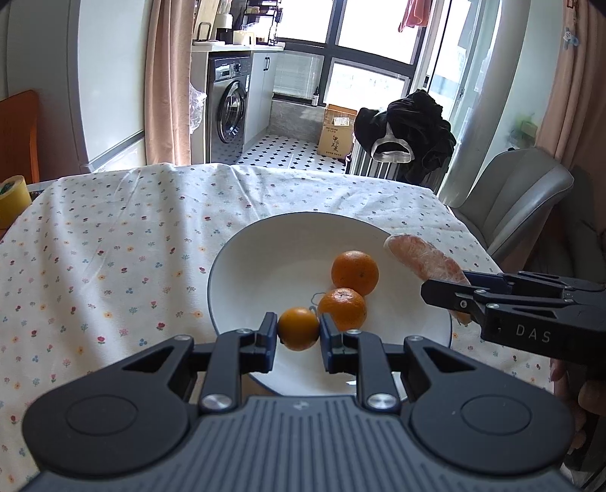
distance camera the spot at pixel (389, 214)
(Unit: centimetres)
40.1 cm
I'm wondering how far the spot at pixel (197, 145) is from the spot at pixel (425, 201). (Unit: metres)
1.356 m
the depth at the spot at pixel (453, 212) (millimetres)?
1129 mm
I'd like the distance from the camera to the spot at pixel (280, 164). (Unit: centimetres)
214.0 cm
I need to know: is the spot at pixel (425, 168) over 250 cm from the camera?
no
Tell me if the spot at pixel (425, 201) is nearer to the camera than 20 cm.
no
